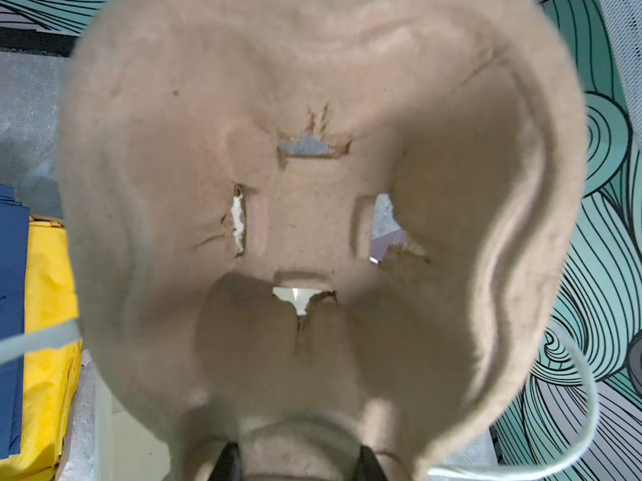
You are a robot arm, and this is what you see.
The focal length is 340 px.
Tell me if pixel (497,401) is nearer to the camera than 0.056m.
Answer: No
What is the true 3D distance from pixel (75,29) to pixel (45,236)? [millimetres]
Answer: Around 259mm
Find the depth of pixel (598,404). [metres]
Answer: Around 0.532m
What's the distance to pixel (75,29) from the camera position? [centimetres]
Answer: Around 39.5cm
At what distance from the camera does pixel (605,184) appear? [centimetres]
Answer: Around 50.4cm
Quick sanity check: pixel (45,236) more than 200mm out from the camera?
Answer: Yes
